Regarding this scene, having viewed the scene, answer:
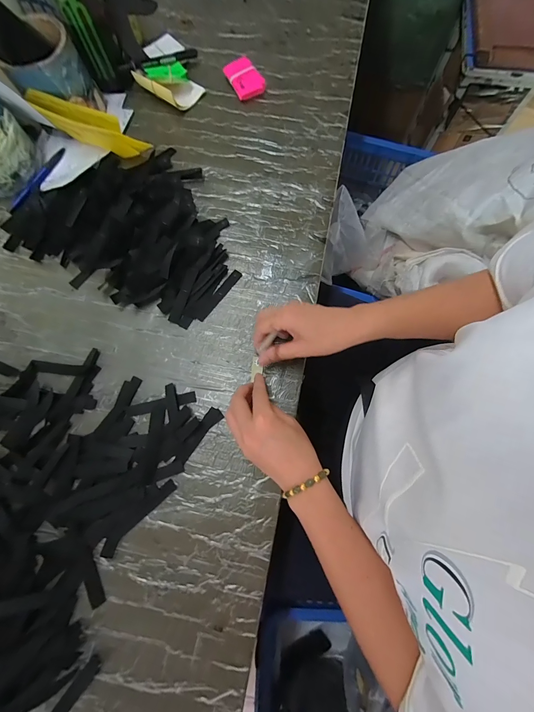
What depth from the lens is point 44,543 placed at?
0.356m

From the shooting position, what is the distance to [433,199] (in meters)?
0.602

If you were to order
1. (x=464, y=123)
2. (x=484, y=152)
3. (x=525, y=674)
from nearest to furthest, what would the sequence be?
(x=525, y=674)
(x=484, y=152)
(x=464, y=123)

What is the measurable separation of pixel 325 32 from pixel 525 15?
853 mm

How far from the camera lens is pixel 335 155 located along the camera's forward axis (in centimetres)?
47.9

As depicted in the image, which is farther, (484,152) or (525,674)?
(484,152)

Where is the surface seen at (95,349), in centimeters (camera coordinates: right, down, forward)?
(-23.9, -0.8, 41.6)

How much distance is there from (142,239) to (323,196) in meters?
0.282

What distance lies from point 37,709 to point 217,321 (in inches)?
18.40

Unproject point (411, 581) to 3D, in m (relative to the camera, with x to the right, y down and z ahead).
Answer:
(0.093, 0.145, 0.192)

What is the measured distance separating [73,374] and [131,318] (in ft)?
0.352

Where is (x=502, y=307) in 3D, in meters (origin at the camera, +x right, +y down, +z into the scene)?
(0.257, -0.053, 0.325)

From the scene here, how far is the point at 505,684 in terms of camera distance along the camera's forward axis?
0.139 metres

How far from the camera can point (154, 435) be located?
38.4 centimetres

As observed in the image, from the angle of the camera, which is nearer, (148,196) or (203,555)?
(203,555)

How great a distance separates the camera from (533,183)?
52.3 centimetres

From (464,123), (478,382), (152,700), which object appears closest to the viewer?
(478,382)

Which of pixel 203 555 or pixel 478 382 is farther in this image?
pixel 203 555

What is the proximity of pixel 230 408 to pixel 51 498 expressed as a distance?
24.6 cm

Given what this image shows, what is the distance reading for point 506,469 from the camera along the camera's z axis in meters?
0.175

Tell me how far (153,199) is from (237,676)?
60.2cm

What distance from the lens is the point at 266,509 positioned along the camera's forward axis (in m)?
0.361

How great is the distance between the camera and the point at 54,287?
441 millimetres
